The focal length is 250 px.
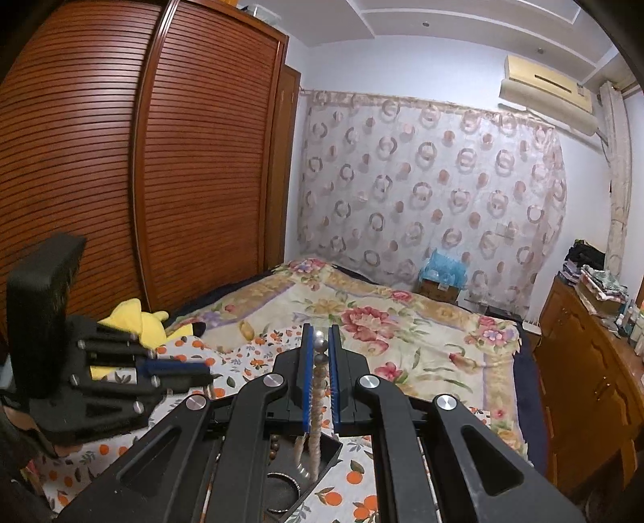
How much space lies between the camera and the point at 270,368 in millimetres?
750

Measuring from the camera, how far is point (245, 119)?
0.981 meters

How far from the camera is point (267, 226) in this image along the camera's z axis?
4.500 feet

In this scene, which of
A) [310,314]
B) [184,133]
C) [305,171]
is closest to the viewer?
[184,133]

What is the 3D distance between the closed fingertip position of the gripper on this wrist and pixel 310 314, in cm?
100.1

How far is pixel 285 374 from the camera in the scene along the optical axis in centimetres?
8.6

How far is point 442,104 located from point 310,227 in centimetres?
162.0

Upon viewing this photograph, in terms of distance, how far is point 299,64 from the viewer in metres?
1.721

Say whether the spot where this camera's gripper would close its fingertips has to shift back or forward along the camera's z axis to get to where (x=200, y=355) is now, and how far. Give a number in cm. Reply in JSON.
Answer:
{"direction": "forward", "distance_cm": 29.6}

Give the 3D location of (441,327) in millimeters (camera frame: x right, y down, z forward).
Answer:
(583, 269, 1079)

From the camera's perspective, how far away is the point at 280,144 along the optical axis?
1.862m

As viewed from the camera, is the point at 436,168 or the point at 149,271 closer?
the point at 149,271

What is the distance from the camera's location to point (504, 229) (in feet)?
4.841

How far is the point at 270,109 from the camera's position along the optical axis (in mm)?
1073

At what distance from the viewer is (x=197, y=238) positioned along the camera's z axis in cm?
98.0

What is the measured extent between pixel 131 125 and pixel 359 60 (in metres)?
1.962

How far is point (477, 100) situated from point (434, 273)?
1454 mm

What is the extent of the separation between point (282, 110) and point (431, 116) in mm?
1207

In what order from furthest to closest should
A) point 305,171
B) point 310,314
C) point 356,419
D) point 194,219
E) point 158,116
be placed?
1. point 305,171
2. point 310,314
3. point 194,219
4. point 158,116
5. point 356,419

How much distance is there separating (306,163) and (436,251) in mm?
1374

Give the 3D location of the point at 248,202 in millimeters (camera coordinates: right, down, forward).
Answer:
(-367, -351, 1195)

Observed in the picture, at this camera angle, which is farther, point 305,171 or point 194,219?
point 305,171

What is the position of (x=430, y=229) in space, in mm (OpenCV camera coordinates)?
(869, -328, 1805)

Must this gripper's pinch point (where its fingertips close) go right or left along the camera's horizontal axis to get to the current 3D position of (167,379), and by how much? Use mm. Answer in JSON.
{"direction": "left", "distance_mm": 111}

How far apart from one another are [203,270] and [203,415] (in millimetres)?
1113

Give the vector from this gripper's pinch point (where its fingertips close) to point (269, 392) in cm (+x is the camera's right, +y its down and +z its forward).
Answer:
(-1.8, 0.3, -5.6)

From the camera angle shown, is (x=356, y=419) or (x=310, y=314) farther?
(x=310, y=314)
